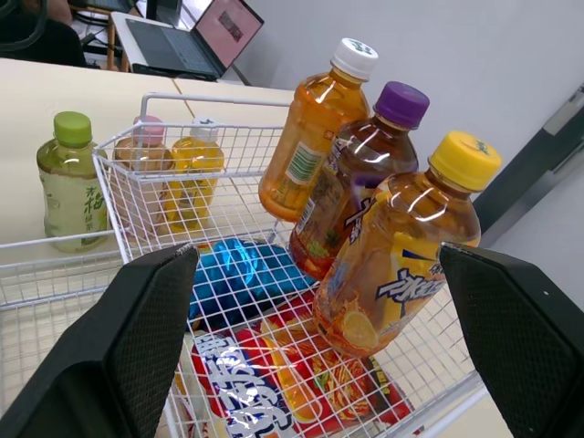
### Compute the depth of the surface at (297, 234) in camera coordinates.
approx. 280 mm

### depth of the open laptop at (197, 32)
approx. 1241 mm

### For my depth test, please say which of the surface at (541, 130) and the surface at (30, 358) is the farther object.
the surface at (541, 130)

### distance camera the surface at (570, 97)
approx. 600 mm

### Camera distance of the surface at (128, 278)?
approx. 72 mm

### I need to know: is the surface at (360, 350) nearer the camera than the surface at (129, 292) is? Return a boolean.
false

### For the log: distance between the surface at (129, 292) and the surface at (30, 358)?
approx. 322 mm

